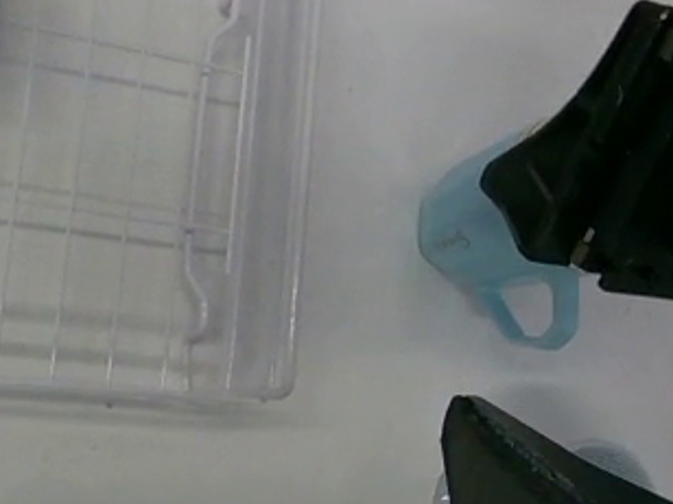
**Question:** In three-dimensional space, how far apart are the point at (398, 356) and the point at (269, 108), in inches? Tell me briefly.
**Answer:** Between the point at (398, 356) and the point at (269, 108), the distance is 6.4 inches.

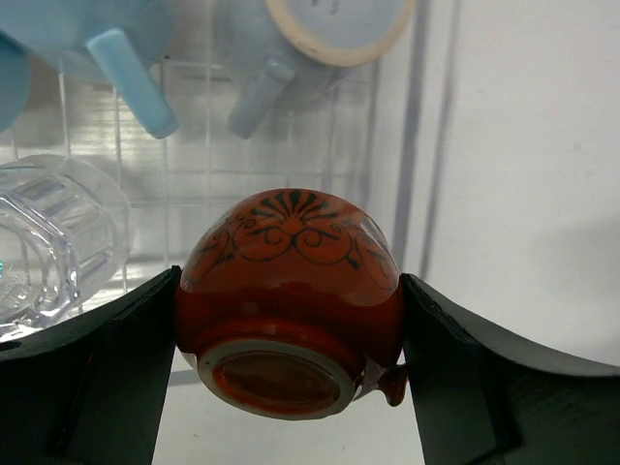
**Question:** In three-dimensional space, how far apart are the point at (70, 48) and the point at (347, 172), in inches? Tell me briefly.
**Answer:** Between the point at (70, 48) and the point at (347, 172), the distance is 8.4 inches.

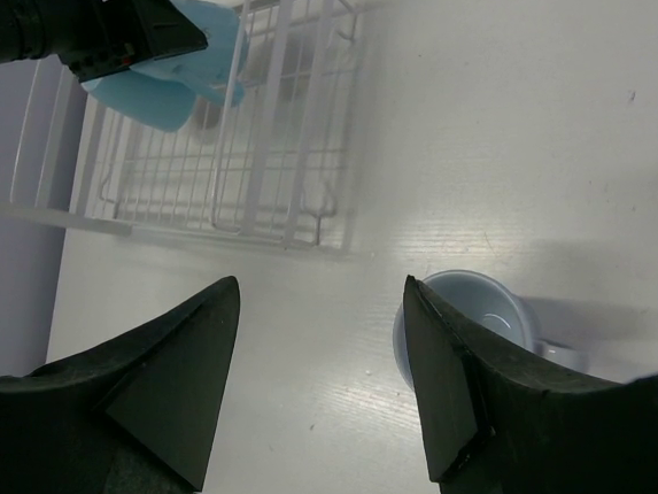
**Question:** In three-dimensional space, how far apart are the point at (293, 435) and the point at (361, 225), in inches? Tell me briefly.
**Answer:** Between the point at (293, 435) and the point at (361, 225), the distance is 8.6 inches.

